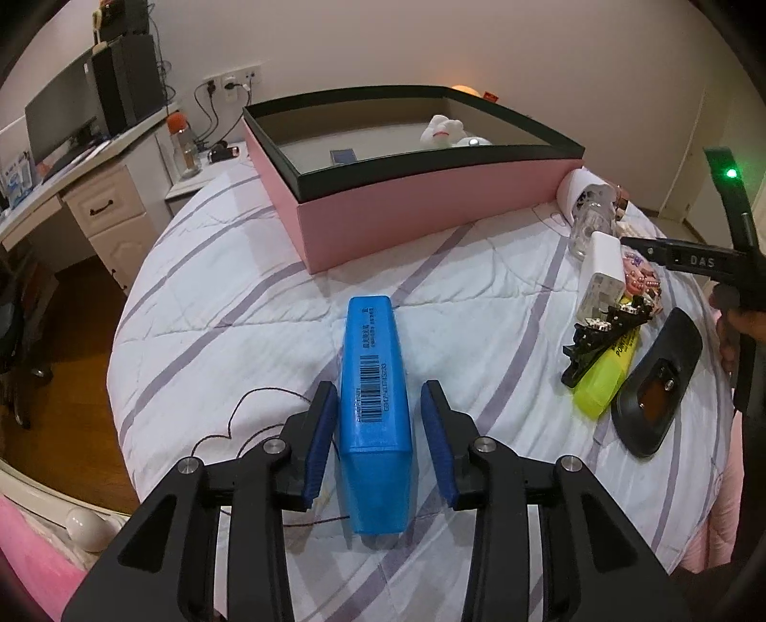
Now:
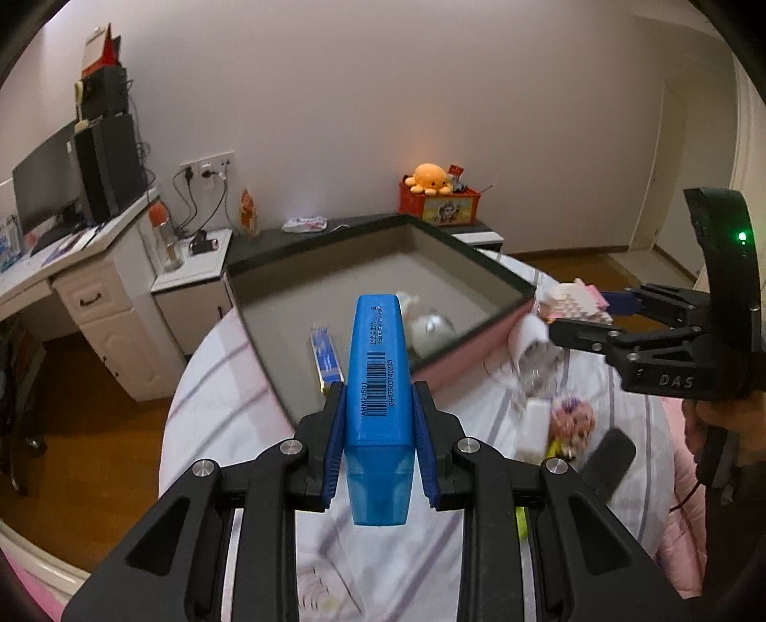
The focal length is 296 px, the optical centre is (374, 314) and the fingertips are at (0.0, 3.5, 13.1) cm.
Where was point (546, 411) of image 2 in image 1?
[616, 244]
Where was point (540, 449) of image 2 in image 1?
[620, 280]
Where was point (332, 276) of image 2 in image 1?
[362, 129]
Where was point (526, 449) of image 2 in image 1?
[605, 277]
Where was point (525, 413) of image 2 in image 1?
[590, 247]
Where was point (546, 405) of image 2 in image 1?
[615, 239]
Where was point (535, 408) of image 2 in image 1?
[603, 237]
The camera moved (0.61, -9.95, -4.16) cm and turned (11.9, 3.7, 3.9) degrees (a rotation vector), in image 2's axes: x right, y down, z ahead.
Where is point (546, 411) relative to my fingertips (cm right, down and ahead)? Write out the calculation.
In image 1: (616, 244)
Lens distortion: too large to triangulate
Depth ≈ 20.8 cm
Right of the camera ≈ 14.3 cm
Down from the camera ≈ 8.1 cm
Offset = (right, down, depth) − fingertips = (14.3, 8.1, 20.8) − (0.0, 3.5, 13.1) = (14.3, 4.6, 7.7) cm
Between the fingers? no
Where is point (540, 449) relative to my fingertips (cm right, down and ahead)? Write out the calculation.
In image 1: (620, 280)
Lens distortion: too large to triangulate
Depth ≈ 18.5 cm
Right of the camera ≈ 12.8 cm
Down from the camera ≈ 10.5 cm
Offset = (right, down, depth) − fingertips = (12.8, 10.5, 18.5) − (0.0, 3.5, 13.1) = (12.8, 7.0, 5.4) cm
Between the fingers? no
